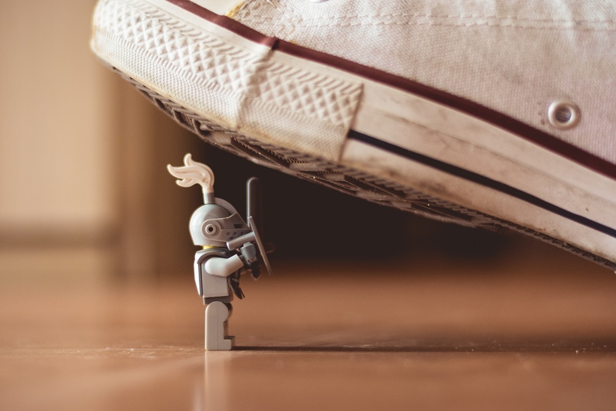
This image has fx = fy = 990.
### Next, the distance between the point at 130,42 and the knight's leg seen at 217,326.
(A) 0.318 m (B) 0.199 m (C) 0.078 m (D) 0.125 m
C

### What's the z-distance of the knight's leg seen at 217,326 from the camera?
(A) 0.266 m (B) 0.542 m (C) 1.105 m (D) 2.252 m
A

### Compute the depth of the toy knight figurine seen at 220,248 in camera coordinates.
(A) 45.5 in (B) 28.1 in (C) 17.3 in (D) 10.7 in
D

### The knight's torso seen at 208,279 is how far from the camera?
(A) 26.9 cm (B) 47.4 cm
A

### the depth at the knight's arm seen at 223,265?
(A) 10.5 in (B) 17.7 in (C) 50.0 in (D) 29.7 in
A

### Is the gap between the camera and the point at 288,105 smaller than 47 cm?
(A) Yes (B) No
A

